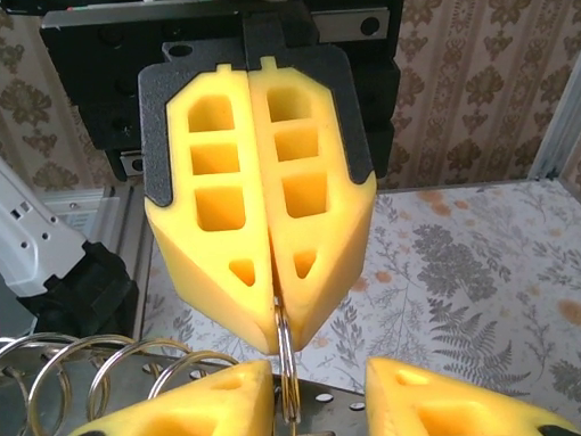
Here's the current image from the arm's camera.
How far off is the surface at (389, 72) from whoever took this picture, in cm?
14.2cm
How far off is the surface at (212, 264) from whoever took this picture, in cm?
9.1cm
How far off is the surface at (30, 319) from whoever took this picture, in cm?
55.4cm
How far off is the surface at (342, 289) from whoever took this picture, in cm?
10.4cm
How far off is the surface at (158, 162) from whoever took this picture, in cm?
9.9cm
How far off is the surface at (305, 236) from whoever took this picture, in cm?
9.4cm
